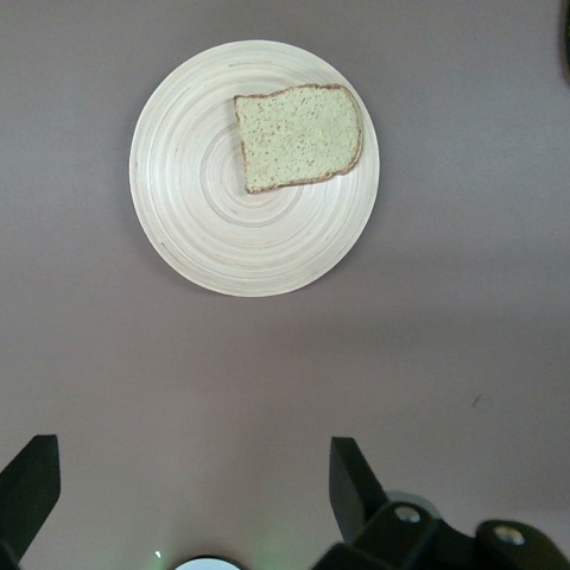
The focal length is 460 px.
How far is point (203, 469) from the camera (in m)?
0.675
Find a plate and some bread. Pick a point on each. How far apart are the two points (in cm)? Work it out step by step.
Plate: at (239, 244), depth ≈ 59.6 cm
Bread: at (299, 131), depth ≈ 54.6 cm
Difference across the image ≈ 14.7 cm
Depth difference = 59.6 - 54.6 = 5.0 cm
Total distance = √(difference across the image² + depth difference²) = √(14.7² + 5.0²) = 15.5 cm
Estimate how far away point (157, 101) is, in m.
0.549
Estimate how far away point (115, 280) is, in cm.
62.9
